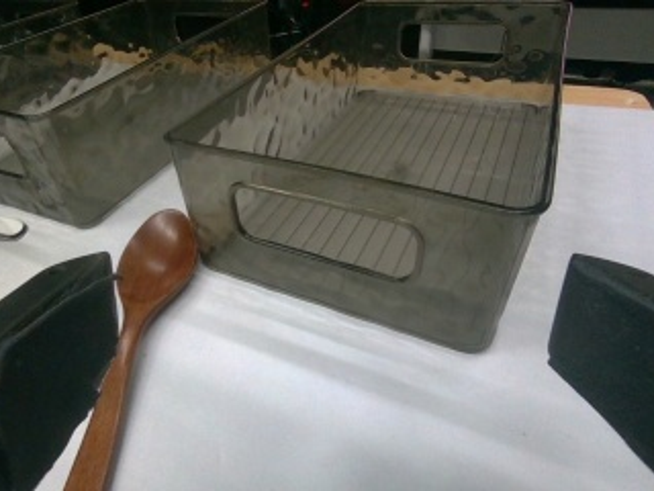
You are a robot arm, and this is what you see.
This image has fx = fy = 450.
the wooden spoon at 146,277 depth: 0.217 m
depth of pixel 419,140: 0.336 m
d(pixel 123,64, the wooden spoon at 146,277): 0.322 m
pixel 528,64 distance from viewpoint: 0.358 m
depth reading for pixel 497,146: 0.324 m
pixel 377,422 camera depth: 0.171 m
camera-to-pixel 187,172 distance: 0.195 m
